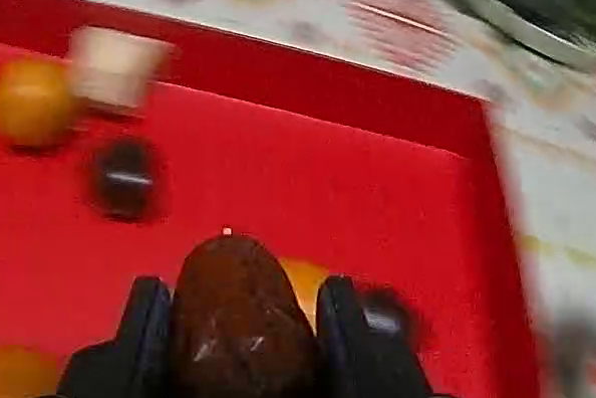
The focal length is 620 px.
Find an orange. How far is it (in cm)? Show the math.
Position in the image: (29, 100)
Edge pixels: (11, 59), (50, 149)
Span in pixels = √((50 - 11)² + (149 - 59)²) = 98 px
Physical span ≈ 3.5 cm
Depth = focal length × physical span / span in pixels = 620 × 3.5 / 98 = 22.1 cm
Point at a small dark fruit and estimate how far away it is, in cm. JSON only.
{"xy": [127, 178], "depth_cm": 20.4}
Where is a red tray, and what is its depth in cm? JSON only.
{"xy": [349, 145], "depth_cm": 26.8}
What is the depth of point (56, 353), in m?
0.176
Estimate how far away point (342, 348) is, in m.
0.098
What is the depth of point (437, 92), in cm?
25.7
